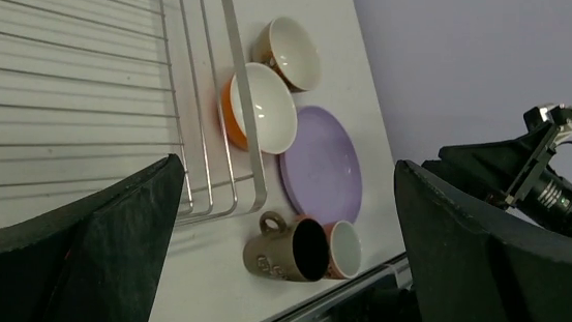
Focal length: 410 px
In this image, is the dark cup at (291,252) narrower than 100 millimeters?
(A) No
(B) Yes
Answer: (B) Yes
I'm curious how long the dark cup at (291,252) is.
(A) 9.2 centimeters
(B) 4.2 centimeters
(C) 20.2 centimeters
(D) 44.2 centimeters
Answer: (A) 9.2 centimeters
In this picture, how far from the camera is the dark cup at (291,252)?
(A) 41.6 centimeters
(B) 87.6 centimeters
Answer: (A) 41.6 centimeters
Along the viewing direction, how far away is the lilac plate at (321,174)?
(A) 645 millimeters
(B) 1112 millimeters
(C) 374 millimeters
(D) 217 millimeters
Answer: (A) 645 millimeters
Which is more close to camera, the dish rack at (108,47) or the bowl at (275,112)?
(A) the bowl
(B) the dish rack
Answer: (B) the dish rack
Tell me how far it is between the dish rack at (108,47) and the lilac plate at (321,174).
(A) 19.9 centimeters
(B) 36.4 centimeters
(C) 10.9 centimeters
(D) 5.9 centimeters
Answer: (B) 36.4 centimeters
